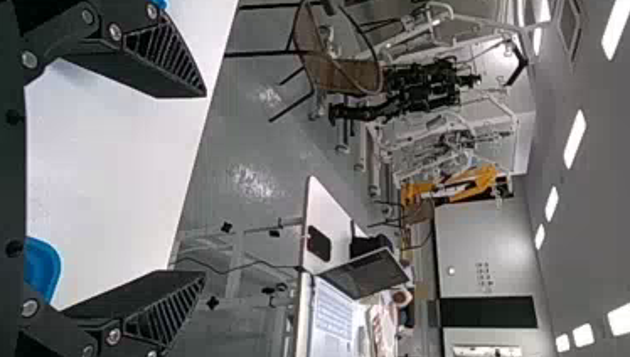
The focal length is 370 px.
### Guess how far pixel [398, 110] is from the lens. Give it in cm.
I'd estimate 331.0 cm.

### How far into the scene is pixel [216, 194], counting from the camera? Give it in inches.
I'd say 73.6 in.

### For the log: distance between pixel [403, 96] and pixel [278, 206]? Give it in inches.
Roughly 63.1 in in a straight line.

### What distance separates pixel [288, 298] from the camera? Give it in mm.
The camera is 1151 mm from pixel [288, 298].

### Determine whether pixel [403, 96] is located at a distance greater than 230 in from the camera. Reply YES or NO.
NO

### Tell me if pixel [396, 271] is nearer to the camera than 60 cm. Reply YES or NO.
NO

